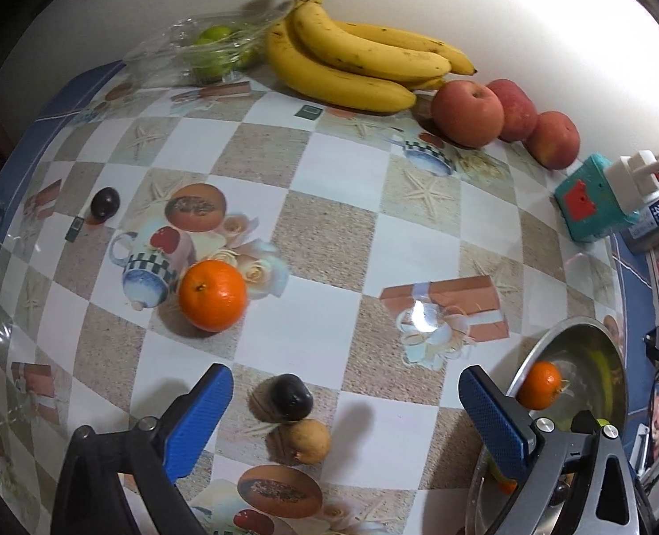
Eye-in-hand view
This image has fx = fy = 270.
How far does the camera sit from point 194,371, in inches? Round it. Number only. 6
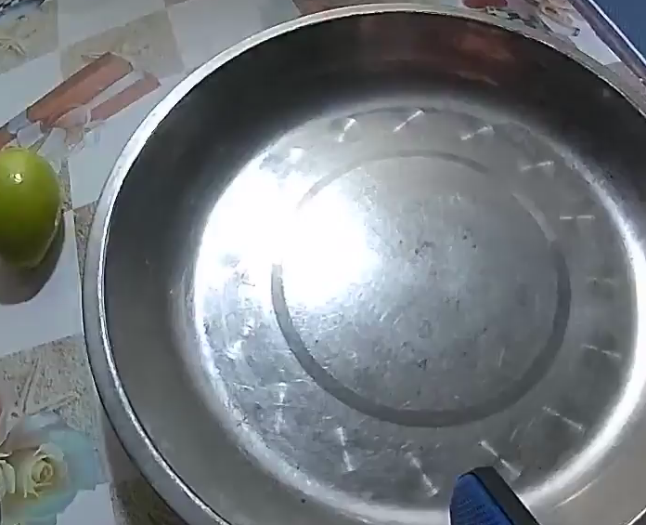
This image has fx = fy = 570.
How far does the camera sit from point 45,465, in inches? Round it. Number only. 7
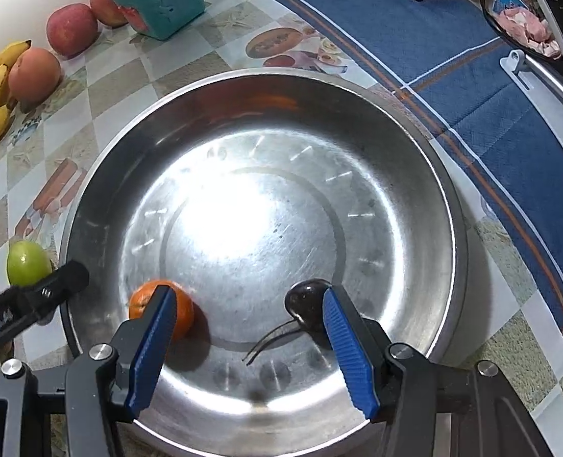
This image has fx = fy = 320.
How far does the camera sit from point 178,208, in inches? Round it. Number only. 8
